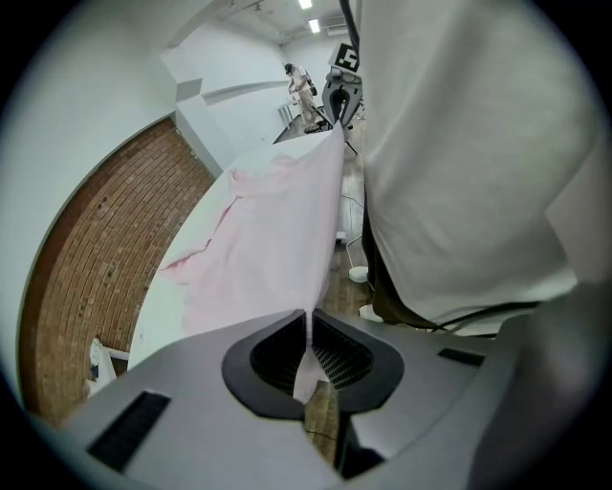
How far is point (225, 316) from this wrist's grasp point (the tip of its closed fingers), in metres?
0.195

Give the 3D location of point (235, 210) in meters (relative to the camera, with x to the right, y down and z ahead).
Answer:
(-0.201, -0.086, 0.385)

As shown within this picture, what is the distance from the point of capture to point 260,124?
2468 millimetres

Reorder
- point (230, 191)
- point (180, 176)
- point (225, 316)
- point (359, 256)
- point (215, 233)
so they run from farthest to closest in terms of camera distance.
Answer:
1. point (180, 176)
2. point (359, 256)
3. point (230, 191)
4. point (215, 233)
5. point (225, 316)

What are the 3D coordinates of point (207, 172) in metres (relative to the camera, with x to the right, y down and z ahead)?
(-1.230, -0.839, 1.495)

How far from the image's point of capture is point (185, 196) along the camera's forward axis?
4.099 feet

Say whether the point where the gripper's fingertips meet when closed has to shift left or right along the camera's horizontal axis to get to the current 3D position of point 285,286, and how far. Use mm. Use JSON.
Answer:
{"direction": "left", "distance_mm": 40}

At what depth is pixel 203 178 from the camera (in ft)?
4.772

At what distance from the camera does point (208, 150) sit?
130.1 centimetres

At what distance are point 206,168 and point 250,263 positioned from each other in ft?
6.237

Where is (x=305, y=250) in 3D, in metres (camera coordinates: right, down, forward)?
(-0.001, 0.017, 0.241)

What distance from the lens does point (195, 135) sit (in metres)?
1.124

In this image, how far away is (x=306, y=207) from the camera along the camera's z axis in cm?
29.7

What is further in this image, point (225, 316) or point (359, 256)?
point (359, 256)

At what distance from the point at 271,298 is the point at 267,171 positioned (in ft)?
1.397

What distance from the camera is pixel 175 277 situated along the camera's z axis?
0.311 m

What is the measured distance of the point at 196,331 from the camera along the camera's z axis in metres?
0.208

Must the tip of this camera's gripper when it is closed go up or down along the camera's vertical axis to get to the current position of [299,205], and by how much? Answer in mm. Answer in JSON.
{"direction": "up", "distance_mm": 129}

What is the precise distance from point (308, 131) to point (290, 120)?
2.048 meters

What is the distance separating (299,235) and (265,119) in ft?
12.126

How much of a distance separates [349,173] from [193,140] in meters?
1.852

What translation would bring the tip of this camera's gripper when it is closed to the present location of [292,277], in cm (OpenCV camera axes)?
(-3.0, 0.5, 11.3)

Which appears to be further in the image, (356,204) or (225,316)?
(356,204)

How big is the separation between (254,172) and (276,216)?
1.035 ft

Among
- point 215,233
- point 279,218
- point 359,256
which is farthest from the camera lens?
point 359,256

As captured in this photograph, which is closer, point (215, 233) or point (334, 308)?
point (215, 233)

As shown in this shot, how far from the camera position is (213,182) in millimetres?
1607
